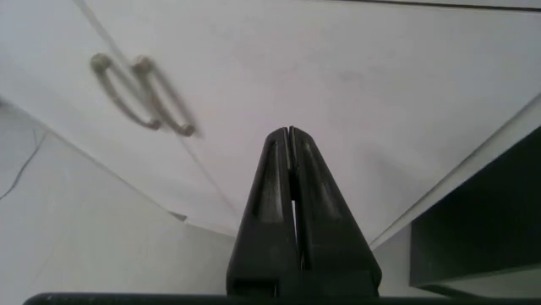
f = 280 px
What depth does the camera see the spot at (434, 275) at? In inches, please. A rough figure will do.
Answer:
Its depth is about 28 in.
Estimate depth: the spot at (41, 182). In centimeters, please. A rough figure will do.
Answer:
Depth: 110 cm.
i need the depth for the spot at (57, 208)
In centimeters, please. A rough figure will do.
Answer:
102 cm from the camera.
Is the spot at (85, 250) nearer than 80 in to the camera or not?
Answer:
yes
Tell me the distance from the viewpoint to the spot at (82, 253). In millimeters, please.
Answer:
Depth: 916 mm.
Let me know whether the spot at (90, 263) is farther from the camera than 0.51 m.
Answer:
yes
